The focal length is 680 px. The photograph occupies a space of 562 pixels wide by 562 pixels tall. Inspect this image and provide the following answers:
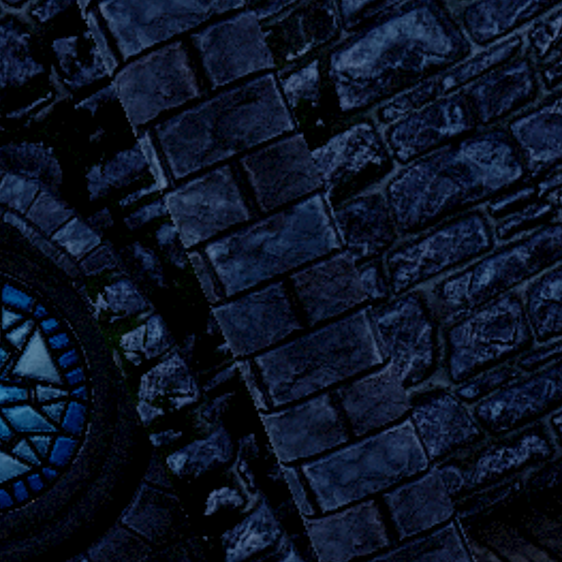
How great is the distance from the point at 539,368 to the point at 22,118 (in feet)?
12.2

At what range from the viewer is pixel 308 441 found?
173 centimetres

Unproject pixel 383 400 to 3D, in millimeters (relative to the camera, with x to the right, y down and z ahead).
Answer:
(256, 313, 1758)

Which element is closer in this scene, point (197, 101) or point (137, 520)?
point (197, 101)

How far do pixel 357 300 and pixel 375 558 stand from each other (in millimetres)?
677

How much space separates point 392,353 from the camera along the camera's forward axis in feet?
15.1

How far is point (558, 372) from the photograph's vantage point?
4760 millimetres

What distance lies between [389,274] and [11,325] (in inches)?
119

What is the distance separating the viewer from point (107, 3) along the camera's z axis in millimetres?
1665

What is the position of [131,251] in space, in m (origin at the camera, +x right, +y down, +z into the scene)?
(-0.98, -0.18, 4.39)

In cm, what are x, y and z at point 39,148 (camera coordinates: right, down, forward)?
(-154, -82, 432)

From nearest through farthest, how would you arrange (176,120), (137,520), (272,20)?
(176,120) → (272,20) → (137,520)

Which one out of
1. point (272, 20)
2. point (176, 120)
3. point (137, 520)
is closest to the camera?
point (176, 120)

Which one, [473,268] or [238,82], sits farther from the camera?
[473,268]

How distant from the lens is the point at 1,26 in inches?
169

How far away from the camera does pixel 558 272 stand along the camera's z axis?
4.76 metres

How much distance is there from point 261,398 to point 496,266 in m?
3.31

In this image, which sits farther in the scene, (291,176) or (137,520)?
(137,520)

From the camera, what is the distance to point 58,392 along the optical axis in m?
5.42

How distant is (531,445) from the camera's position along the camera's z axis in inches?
186

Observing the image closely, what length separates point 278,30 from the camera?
14.8ft

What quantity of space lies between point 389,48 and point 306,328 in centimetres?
332

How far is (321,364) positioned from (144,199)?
9.62 ft
